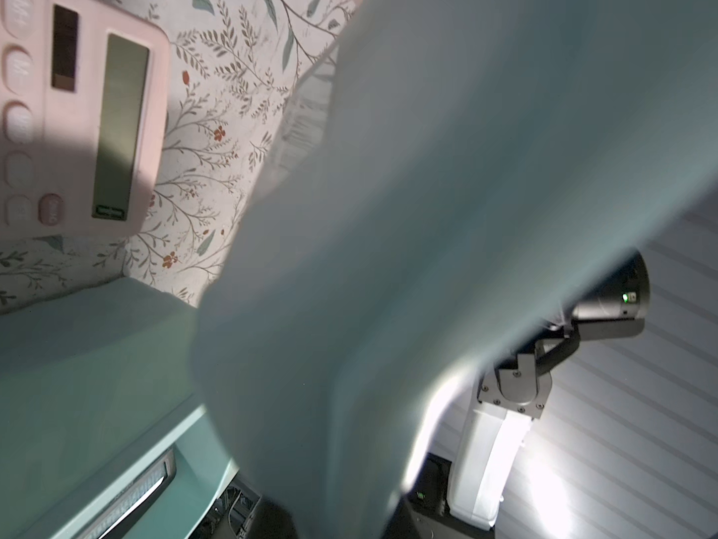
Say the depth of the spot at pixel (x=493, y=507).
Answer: The range from the camera to the spot at pixel (x=493, y=507) is 407 millimeters.
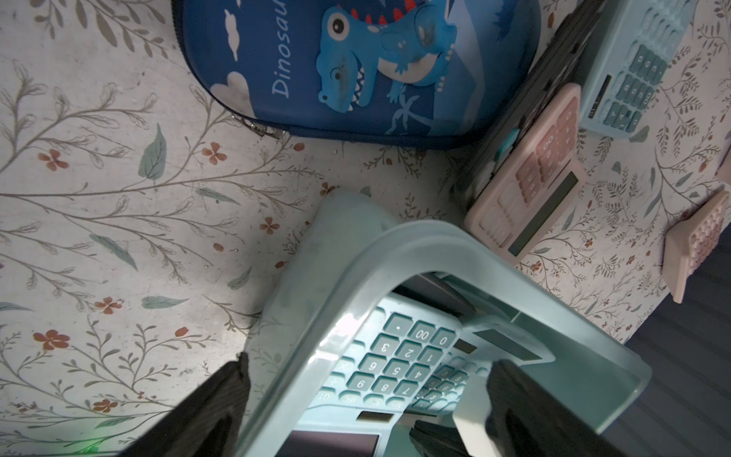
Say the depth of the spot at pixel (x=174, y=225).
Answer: The range from the camera to the spot at pixel (x=174, y=225) is 188 millimeters.
